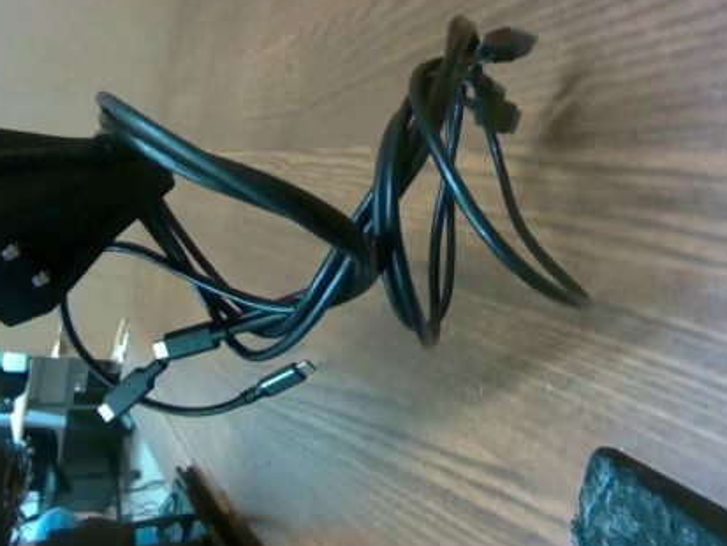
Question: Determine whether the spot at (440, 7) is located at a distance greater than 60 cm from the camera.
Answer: no

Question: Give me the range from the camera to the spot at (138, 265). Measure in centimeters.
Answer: about 98.2 cm

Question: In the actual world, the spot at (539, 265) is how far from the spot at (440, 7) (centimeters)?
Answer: about 19.8 cm

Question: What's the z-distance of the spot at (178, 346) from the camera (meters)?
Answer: about 0.236 m

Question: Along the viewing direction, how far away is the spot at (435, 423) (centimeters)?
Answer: about 34.3 cm

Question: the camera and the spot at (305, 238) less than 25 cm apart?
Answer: no

